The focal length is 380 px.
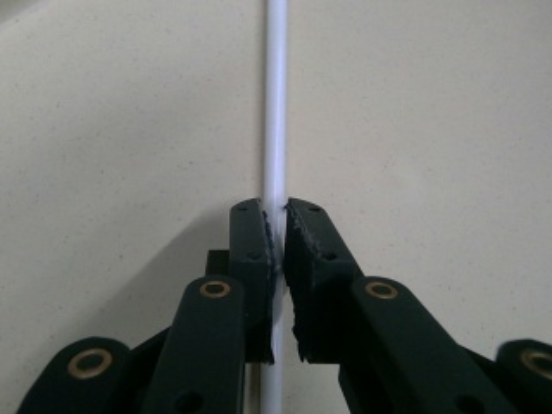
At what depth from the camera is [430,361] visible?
0.054 metres

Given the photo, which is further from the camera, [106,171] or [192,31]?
[192,31]

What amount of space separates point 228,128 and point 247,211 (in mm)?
46

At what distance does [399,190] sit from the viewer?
13.9 cm

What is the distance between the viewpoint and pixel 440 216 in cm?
14.0

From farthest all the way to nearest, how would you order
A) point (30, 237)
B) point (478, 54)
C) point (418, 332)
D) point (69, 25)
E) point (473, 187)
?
point (478, 54) > point (473, 187) > point (69, 25) > point (30, 237) > point (418, 332)

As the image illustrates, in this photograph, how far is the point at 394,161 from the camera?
0.142 metres

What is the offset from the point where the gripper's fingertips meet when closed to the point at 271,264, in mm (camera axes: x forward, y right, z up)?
(-35, 0, -5)

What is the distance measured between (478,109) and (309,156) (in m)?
0.081

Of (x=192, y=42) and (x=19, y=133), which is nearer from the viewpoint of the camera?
(x=19, y=133)

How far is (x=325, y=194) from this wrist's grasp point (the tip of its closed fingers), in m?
0.027

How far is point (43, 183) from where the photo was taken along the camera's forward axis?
0.106 m

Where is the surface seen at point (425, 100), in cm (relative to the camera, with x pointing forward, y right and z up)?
(15.6, 5.9, 4.3)

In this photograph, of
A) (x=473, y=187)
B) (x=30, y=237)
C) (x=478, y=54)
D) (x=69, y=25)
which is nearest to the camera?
(x=30, y=237)

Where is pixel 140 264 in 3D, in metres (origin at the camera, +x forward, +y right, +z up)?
(0.106, -0.040, -0.017)

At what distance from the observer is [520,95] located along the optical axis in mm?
171

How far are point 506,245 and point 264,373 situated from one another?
0.103 metres

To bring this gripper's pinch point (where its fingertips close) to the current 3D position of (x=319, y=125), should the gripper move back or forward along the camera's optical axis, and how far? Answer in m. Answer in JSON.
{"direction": "forward", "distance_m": 0.025}

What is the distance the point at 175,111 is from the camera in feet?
0.410

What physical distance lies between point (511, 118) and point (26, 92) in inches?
7.31

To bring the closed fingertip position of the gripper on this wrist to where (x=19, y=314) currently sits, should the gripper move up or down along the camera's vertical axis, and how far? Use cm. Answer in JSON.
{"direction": "down", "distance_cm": 2.1}

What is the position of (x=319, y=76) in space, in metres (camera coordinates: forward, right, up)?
(0.146, 0.017, 0.050)

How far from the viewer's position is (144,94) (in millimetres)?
124

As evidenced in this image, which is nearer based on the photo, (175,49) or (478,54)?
(175,49)

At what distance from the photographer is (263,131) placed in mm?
131

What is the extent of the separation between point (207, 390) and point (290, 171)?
9.1cm
